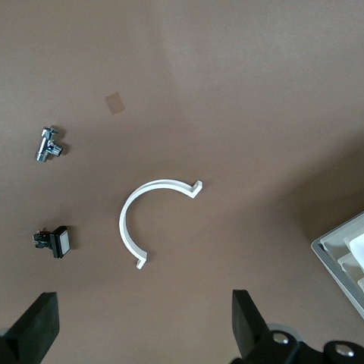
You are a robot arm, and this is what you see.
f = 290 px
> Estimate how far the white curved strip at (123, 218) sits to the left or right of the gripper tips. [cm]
6.4 cm left
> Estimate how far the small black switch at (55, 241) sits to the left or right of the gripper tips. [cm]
18.3 cm left
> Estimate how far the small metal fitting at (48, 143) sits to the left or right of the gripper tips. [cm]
18.2 cm left
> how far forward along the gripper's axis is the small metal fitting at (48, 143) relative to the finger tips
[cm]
around 32.4 cm
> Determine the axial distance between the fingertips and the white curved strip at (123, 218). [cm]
around 35.5 cm
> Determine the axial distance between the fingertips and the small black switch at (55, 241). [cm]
around 34.5 cm
